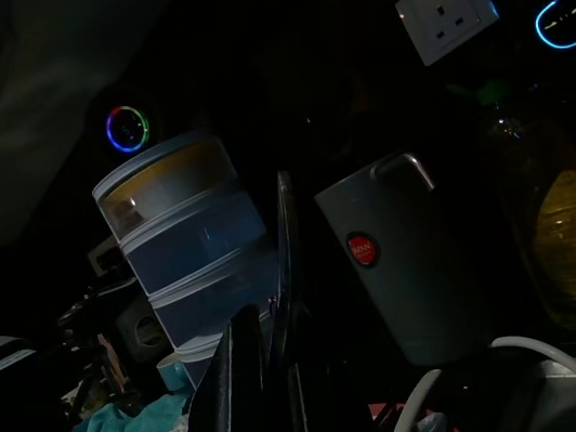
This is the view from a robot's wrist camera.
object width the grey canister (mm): 107
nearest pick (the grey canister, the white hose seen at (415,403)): white hose
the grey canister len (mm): 231
